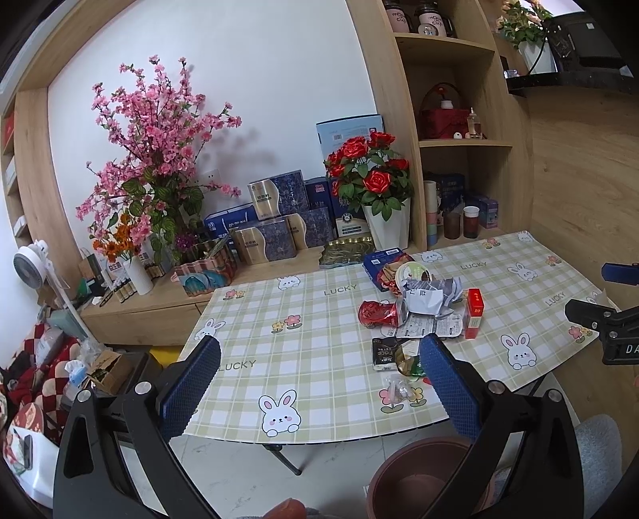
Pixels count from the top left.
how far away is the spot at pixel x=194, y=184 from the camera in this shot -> It's about 1.057 m away.
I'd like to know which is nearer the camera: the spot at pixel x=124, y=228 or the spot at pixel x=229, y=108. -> The spot at pixel x=229, y=108 is closer to the camera.
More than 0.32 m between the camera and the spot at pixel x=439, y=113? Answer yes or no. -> yes
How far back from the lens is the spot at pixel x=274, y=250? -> Roughly 0.989 m.
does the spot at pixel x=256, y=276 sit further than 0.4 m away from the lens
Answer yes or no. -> yes
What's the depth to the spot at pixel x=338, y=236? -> Estimated at 1.072 m.
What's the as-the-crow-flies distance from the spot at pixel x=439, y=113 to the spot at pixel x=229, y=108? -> I get 0.824 m.
